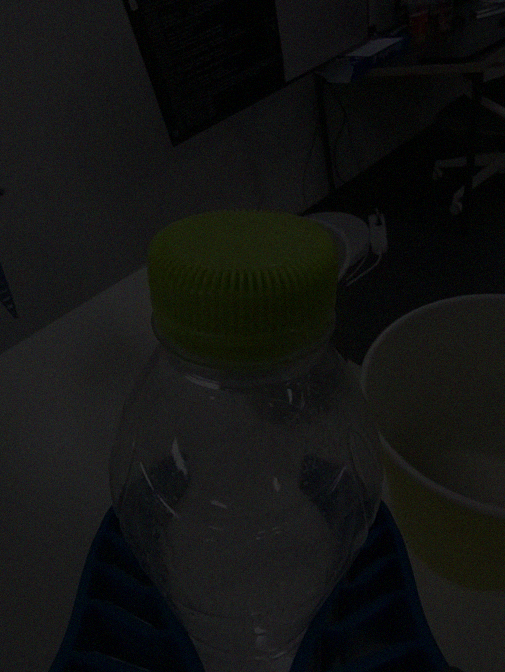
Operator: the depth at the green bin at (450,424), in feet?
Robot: 1.6
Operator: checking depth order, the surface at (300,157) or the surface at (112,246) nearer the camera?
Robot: surface at (112,246)
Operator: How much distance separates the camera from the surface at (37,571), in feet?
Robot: 1.8
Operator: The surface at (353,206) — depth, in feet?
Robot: 8.2
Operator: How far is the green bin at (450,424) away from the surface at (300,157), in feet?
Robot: 7.1
